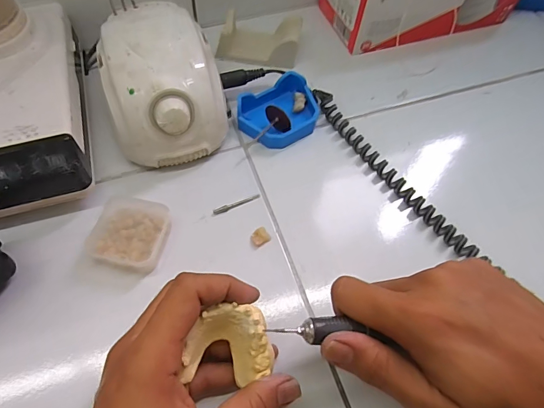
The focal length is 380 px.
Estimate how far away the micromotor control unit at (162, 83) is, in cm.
34.8
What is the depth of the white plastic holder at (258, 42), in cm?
42.0
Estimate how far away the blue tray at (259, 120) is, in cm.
37.0
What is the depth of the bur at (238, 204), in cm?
33.0
